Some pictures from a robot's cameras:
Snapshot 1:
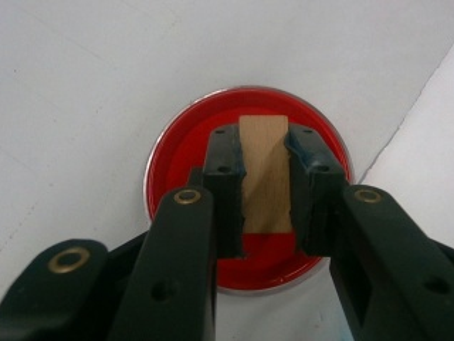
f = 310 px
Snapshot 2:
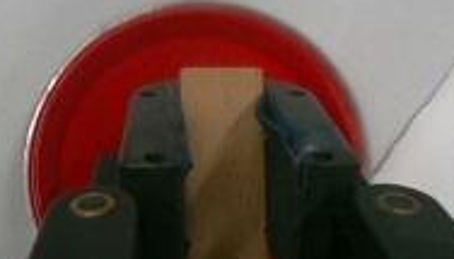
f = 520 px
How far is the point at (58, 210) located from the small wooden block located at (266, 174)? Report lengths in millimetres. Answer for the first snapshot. It comes to 93 millimetres.
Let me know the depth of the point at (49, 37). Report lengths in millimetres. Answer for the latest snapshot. 137 millimetres.
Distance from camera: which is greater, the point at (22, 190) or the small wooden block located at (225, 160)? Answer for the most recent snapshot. The point at (22, 190), by depth.
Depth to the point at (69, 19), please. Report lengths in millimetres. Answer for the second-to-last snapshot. 152 millimetres from the camera.
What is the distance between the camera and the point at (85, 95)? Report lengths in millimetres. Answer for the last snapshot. The depth is 121 millimetres.
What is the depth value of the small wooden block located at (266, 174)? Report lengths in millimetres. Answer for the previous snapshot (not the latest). It's about 99 millimetres away.
